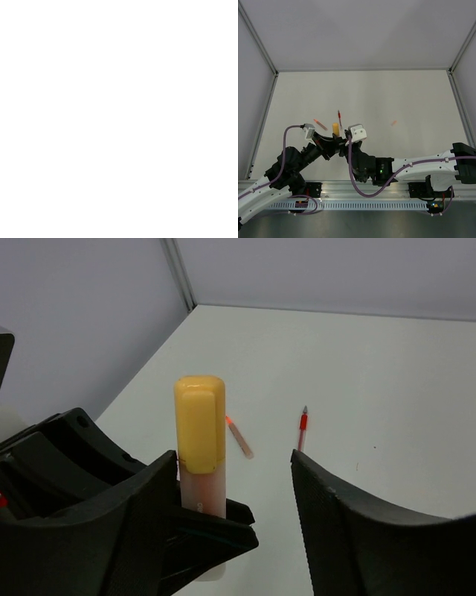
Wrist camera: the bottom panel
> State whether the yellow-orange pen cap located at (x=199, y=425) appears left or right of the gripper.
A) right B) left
B
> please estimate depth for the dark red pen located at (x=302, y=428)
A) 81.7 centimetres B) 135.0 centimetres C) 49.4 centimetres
C
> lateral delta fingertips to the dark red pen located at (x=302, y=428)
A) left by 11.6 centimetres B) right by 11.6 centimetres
B
